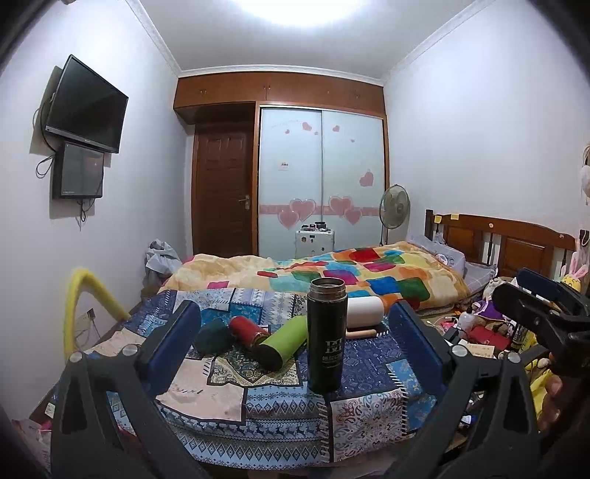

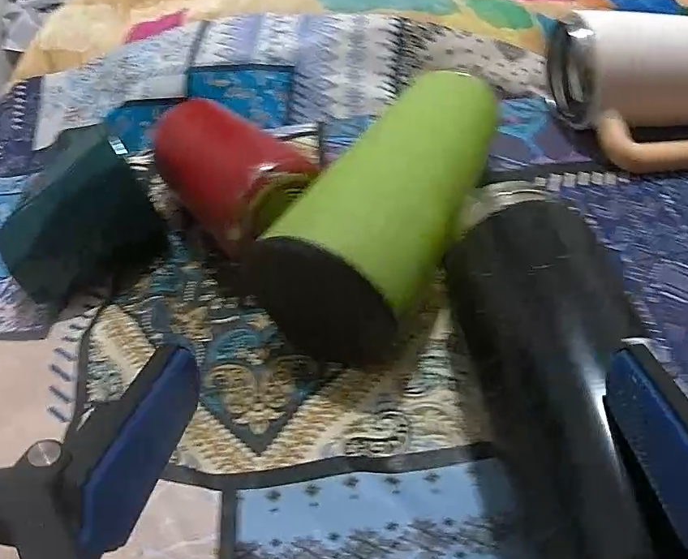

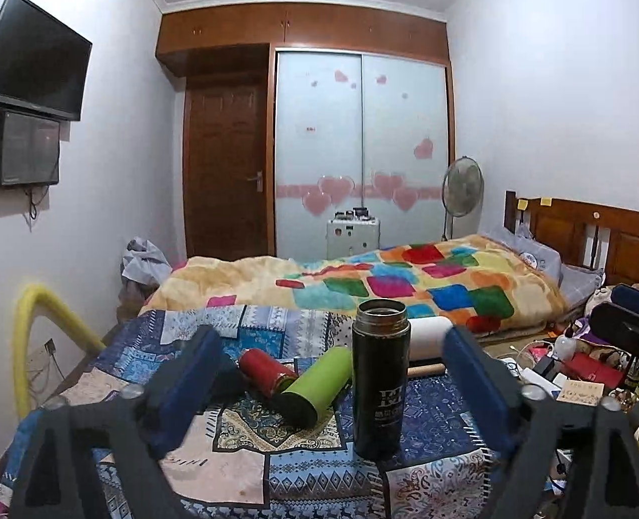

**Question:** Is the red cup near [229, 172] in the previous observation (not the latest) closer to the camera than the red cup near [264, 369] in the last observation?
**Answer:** Yep

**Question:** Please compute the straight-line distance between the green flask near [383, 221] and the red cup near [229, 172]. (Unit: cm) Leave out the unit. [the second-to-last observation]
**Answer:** 8

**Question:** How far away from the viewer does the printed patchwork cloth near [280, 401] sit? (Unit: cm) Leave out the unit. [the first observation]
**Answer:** 30

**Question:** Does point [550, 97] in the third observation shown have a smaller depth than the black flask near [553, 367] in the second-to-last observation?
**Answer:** Nope

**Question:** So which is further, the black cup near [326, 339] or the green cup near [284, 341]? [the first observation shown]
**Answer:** green cup

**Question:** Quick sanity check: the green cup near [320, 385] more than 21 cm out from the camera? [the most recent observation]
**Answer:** Yep

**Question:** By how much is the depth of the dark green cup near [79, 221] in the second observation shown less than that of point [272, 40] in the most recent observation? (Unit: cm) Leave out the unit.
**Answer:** 174

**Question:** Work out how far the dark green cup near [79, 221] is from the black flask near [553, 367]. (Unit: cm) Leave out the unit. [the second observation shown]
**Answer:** 21

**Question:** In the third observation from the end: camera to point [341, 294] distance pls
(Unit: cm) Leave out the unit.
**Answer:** 32

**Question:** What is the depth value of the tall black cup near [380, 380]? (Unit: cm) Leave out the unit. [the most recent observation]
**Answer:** 30

